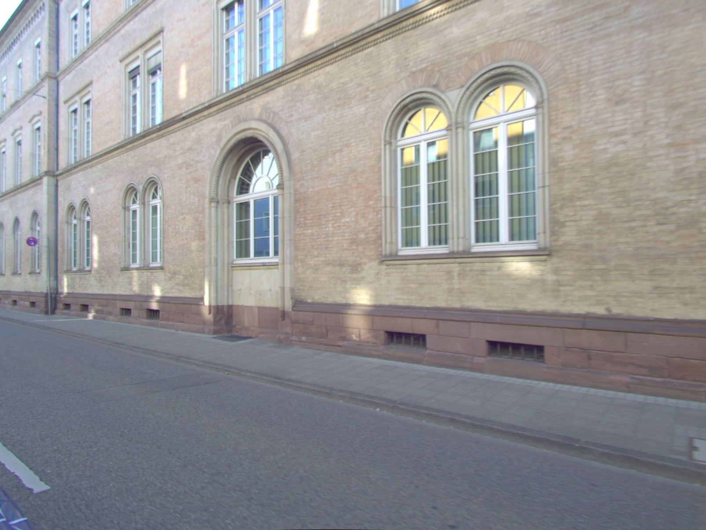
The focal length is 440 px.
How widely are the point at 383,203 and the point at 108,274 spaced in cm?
1182

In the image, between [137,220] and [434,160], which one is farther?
[137,220]

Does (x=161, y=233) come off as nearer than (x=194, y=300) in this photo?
No

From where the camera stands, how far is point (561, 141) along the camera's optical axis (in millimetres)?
6196

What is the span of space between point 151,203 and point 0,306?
1556 centimetres

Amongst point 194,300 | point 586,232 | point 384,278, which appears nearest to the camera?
point 586,232

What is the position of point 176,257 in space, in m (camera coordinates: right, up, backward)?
(-5.04, 0.20, -12.36)

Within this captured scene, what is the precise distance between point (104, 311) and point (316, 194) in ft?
34.8

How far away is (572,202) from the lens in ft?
20.0

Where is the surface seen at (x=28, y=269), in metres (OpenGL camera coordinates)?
(-15.23, -0.21, -19.97)

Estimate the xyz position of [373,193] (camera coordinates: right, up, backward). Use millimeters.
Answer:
(373, 1280, -8116)

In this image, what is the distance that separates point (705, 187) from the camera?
527 centimetres

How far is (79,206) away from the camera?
17.0m

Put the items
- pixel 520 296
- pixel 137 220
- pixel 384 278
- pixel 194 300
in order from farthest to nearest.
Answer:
pixel 137 220
pixel 194 300
pixel 384 278
pixel 520 296

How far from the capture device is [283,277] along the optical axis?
951 cm

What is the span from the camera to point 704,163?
527 centimetres

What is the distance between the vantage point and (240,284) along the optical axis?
36.8 ft

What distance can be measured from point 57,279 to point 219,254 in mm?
11684

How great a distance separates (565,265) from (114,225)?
1431cm

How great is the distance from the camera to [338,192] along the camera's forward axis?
8.64 m

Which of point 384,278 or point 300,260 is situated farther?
point 300,260

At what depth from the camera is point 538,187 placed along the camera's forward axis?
7168 millimetres

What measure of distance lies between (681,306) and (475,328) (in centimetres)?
250
